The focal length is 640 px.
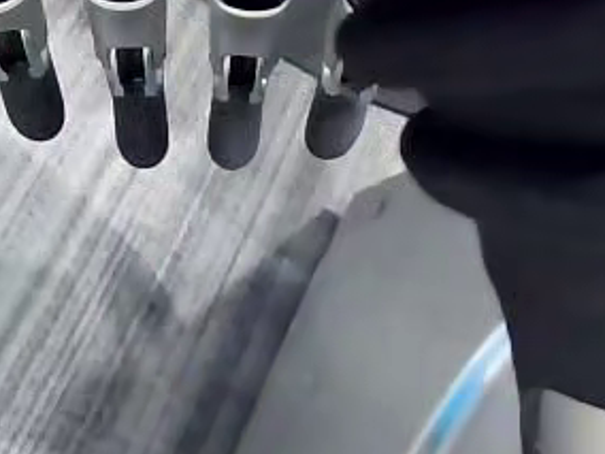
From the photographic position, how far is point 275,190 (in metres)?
0.574

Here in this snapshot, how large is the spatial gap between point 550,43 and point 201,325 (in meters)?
0.481

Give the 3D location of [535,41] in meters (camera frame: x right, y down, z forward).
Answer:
(0.019, -0.015, 0.054)

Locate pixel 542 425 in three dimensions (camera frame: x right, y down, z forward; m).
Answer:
(0.036, 0.030, 0.098)

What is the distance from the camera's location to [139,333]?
48.7 centimetres

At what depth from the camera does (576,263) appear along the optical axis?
65 mm

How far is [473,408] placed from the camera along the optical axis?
292 millimetres

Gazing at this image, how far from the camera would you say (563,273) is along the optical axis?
0.068 meters

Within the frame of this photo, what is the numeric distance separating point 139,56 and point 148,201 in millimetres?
363

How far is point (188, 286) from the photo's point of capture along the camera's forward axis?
0.514 metres

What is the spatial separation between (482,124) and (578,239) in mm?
14

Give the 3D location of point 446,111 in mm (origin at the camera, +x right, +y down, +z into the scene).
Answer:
(15, -12, 67)

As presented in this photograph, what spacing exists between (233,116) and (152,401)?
14.05 inches

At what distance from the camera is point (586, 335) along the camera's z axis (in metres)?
0.074

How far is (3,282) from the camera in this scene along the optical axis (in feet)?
1.462

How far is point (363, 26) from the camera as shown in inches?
2.64

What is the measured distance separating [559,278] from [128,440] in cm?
45.5

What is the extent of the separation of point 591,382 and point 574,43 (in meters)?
0.048
